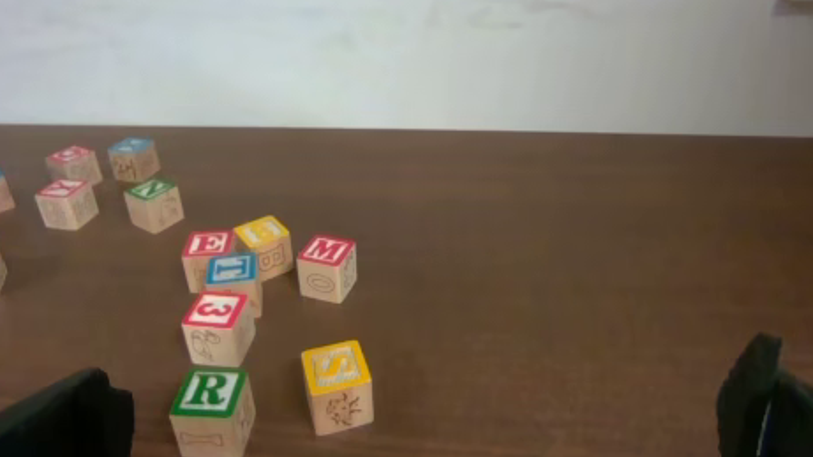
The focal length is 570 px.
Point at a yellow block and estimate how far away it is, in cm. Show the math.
Pixel: (335, 366)
Endpoints: (305, 375), (363, 360)
Apparent size = sqrt((363 - 305)**2 + (375 - 360)**2) = 60 px
True size ~ 3.0 cm
Distance = focal length * true size / apparent size = 570 * 3.0 / 60 = 28.5 cm
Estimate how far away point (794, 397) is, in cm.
7.7
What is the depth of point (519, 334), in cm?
35.0
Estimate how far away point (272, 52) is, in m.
0.597
